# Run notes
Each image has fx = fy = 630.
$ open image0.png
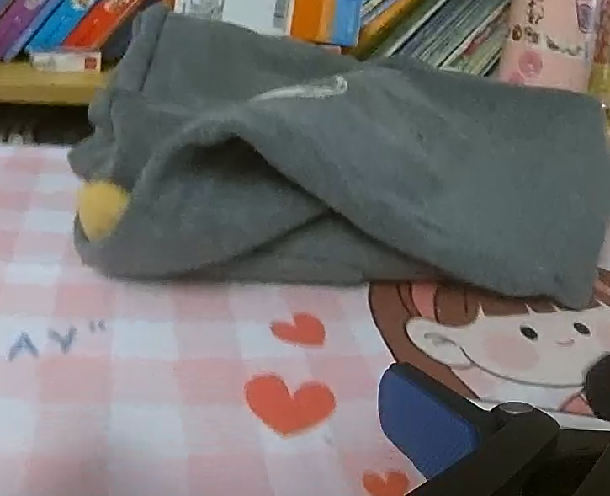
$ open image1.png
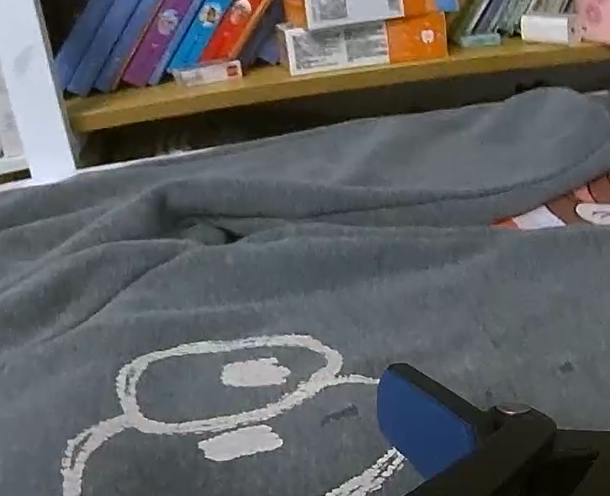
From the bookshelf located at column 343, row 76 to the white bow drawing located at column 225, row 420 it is 0.37 m.
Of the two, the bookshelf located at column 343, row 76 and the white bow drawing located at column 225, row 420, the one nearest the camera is the white bow drawing.
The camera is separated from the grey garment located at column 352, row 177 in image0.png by 0.28 m.
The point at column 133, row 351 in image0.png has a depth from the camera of 0.24 m.
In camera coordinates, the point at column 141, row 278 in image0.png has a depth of 0.29 m.
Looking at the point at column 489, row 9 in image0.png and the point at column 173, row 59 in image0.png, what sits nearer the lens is the point at column 173, row 59 in image0.png.
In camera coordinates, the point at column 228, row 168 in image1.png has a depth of 0.42 m.
